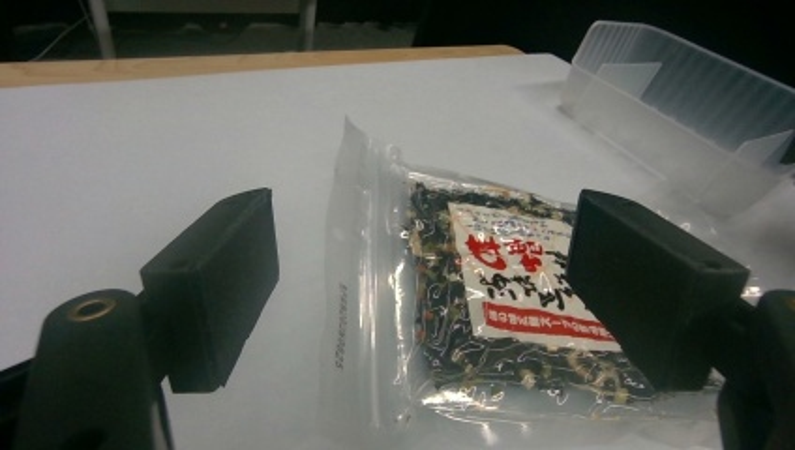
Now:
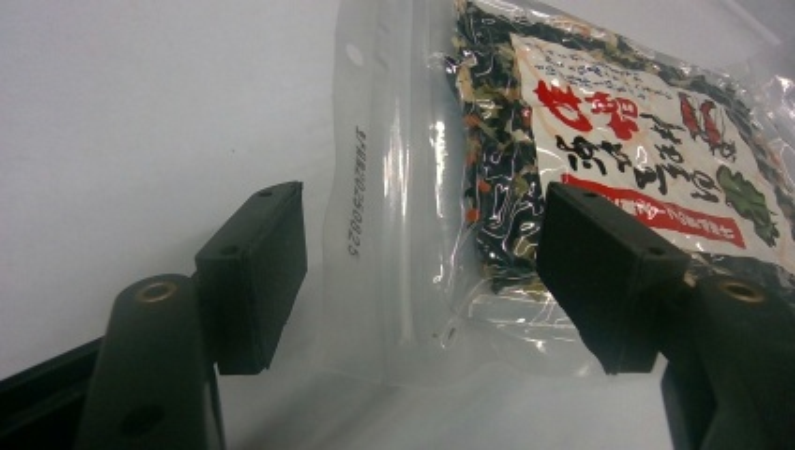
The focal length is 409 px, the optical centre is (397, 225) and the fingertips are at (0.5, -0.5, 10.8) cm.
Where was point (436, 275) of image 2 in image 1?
[395, 379]
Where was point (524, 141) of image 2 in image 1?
[456, 281]
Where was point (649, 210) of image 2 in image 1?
[549, 322]
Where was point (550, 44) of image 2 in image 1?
[477, 207]
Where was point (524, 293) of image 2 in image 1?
[458, 390]
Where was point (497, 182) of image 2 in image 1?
[438, 312]
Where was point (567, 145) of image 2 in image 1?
[487, 280]
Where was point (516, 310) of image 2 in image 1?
[456, 401]
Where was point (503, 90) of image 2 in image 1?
[442, 246]
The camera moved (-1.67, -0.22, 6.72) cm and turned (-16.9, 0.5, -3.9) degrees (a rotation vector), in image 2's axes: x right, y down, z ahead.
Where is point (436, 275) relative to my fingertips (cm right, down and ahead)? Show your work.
Match in image 1: (395, 379)
Lens distortion: small
With the camera's turn undone = (395, 379) rotated by (16.9, -0.5, 3.9) degrees = (386, 251)
Parallax in x = 386 - 436 = -50 px
Pixels from centre = 386 - 397 = -11 px
Depth = (focal length · move right - pixels from centre · move ahead) / parallax = (409 · (-1.67) - (-11) · 6.72) / (-50) = (-683.03 - (-73.92)) / (-50) = -609.11 / (-50) = 12.2 cm
Right of the camera = (x - centre x) · depth / focal length = (436 - 397) · 12.2 / 409 = 1.2 cm
Down from the camera = (y - centre y) · depth / focal length = (275 - 225) · 12.2 / 409 = 1.5 cm
Offset = (right, down, depth) - fingertips = (1.2, 1.5, 12.2) - (0.5, -0.5, 10.8) = (0.7, 2.0, 1.4) cm
Between the fingers? no
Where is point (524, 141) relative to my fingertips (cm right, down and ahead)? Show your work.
Match in image 1: (456, 281)
Lens distortion: small
With the camera's turn undone = (456, 281) rotated by (16.9, -0.5, 3.9) degrees = (453, 163)
Parallax in x = 453 - 524 = -71 px
Pixels from centre = 453 - 397 = 56 px
Depth = (focal length · move right - pixels from centre · move ahead) / parallax = (409 · (-1.67) - 56 · 6.72) / (-71) = (-683.03 - 376.32) / (-71) = -1059.35 / (-71) = 14.9 cm
Right of the camera = (x - centre x) · depth / focal length = (524 - 397) · 14.9 / 409 = 4.6 cm
Down from the camera = (y - centre y) · depth / focal length = (141 - 225) · 14.9 / 409 = -3.1 cm
Offset = (right, down, depth) - fingertips = (4.6, -3.1, 14.9) - (0.5, -0.5, 10.8) = (4.1, -2.6, 4.1) cm
Between the fingers? no
